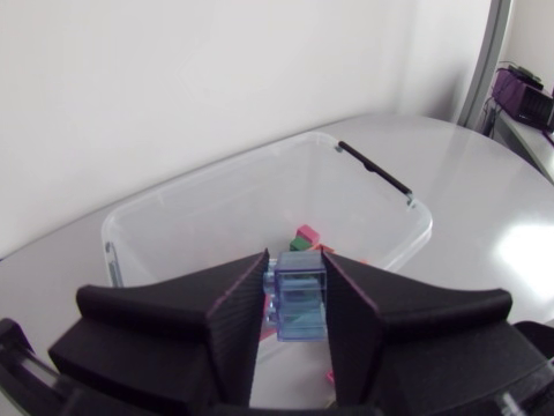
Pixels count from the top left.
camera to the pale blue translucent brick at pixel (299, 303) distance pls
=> It's 9.3 cm away.
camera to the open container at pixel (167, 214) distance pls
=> It's 26.0 cm away.
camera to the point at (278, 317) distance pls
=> It's 9.4 cm away.
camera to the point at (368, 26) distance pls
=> It's 53.0 cm away.
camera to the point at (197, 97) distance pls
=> It's 46.1 cm away.
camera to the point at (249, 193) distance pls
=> It's 30.9 cm away.
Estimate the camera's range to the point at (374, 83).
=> The camera is 68.7 cm from the point at (374, 83).
